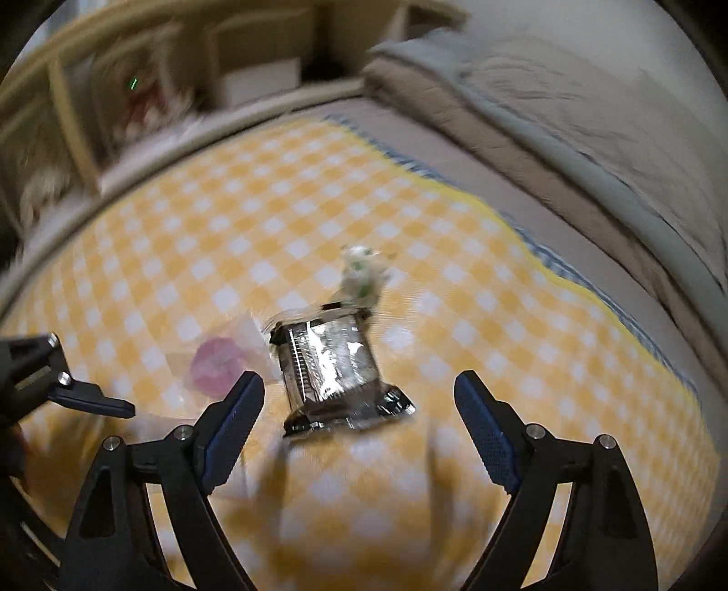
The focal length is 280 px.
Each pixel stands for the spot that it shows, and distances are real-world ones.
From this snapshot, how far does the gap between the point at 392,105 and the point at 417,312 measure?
472 millimetres

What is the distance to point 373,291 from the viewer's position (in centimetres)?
21.3

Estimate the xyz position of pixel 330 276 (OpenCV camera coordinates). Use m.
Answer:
(-0.022, -0.016, 0.222)

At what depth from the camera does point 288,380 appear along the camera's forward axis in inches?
6.45

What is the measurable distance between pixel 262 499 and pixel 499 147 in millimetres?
536

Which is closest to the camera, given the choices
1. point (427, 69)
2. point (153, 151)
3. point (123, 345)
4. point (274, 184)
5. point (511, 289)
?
point (123, 345)

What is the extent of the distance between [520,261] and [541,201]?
0.708ft

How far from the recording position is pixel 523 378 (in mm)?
187

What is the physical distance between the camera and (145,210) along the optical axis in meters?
0.232

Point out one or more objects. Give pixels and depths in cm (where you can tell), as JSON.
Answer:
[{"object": "dark snack", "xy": [330, 364], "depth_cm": 15.5}, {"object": "pink ring bag", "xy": [217, 364]}, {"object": "sweet", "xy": [362, 271], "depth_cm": 21.5}]

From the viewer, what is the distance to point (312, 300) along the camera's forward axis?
0.683 feet

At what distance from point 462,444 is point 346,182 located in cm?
27.0

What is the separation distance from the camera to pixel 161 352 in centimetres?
16.8

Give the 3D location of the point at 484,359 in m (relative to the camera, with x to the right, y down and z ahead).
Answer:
(0.098, 0.049, 0.197)

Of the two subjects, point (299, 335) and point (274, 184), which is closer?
point (299, 335)

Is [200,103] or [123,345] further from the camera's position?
[200,103]

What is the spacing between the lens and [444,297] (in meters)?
0.222

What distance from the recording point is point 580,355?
0.191 m
